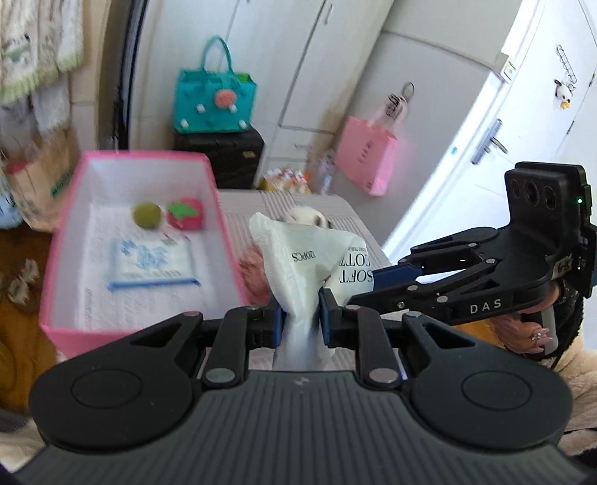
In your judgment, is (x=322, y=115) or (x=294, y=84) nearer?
(x=294, y=84)

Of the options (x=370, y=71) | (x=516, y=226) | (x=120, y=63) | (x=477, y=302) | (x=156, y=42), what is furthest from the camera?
(x=370, y=71)

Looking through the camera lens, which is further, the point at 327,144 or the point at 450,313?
the point at 327,144

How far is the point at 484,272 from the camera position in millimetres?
162

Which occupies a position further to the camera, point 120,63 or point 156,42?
point 120,63

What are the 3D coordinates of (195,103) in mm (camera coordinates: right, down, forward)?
(-366, -440, 853)

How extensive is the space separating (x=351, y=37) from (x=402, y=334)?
4.445ft

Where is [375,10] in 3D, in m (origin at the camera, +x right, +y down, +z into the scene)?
(0.351, -1.036, 0.974)

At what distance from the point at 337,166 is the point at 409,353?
1302mm

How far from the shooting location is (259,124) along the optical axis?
1.236 m

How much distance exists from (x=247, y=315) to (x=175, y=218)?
358mm

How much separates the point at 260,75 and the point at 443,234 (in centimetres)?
112.9

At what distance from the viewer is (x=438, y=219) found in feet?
3.765

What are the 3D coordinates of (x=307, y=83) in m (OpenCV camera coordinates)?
(0.031, -0.678, 1.169)

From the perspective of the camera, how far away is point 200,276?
379 mm

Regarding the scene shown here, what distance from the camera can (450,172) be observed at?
3.147 ft

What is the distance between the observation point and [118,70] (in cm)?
93.2

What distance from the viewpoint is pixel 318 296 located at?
0.146 meters

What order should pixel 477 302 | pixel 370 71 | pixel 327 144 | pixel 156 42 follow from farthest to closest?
pixel 327 144 → pixel 370 71 → pixel 156 42 → pixel 477 302

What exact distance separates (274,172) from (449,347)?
1458 millimetres

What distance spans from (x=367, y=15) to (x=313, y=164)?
857 mm

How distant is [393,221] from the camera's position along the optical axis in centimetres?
113.2

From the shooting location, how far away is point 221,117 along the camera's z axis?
3.096 feet
